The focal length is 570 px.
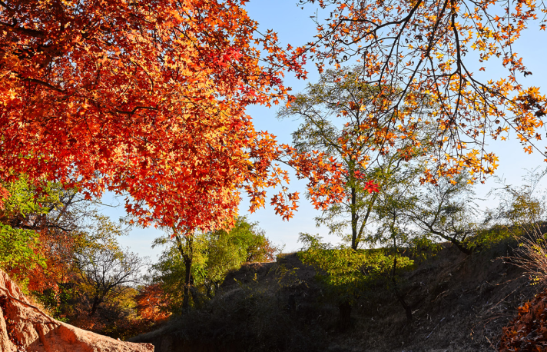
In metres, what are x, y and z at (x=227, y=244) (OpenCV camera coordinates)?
(-3.15, 4.54, 37.49)

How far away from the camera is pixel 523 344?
7.30m

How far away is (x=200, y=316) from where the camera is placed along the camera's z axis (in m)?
29.5

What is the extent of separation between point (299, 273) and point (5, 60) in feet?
92.8

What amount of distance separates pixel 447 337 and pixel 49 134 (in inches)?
737

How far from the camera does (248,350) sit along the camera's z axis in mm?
27805

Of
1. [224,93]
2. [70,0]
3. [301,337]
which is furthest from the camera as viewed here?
[301,337]

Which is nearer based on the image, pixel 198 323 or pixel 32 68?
pixel 32 68

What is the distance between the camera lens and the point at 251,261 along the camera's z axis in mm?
42294

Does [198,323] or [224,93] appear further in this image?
[198,323]

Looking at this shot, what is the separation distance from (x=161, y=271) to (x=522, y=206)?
80.2 ft

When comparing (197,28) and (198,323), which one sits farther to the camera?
(198,323)

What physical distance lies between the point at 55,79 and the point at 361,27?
16.3ft

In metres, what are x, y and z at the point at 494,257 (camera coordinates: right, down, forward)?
(9.27, 3.47, 25.40)

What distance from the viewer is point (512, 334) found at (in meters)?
7.83

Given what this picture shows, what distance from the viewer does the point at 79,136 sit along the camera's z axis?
8.29 metres

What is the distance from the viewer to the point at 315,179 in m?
9.35

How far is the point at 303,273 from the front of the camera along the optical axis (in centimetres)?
3393

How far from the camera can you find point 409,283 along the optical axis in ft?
94.0

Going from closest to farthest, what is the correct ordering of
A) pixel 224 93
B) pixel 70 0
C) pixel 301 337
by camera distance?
1. pixel 70 0
2. pixel 224 93
3. pixel 301 337

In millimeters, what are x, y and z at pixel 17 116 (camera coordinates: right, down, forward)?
(-4315, -1002, 9145)

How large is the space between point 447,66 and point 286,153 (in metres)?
2.83

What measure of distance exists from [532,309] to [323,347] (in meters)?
18.6
